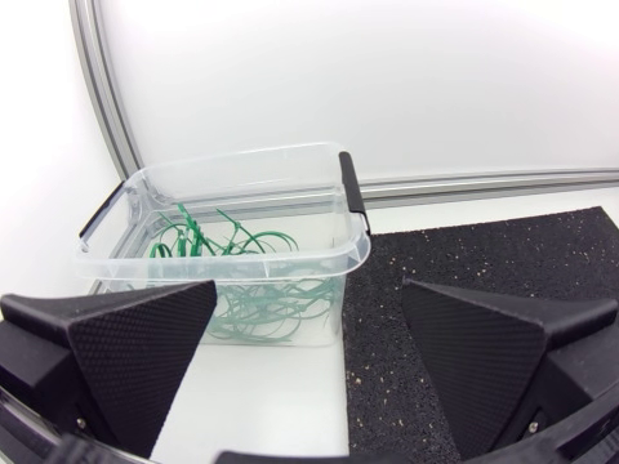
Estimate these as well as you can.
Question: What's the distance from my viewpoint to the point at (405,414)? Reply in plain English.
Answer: The camera is 237mm from the point at (405,414).

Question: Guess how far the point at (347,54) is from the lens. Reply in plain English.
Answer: Roughly 381mm.

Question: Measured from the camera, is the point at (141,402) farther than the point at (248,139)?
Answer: no

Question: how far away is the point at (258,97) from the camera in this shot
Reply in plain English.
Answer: It's roughly 426mm from the lens.

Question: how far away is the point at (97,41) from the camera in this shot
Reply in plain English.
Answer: Roughly 300mm from the viewpoint.

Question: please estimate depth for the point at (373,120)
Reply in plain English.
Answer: Maybe 453mm.

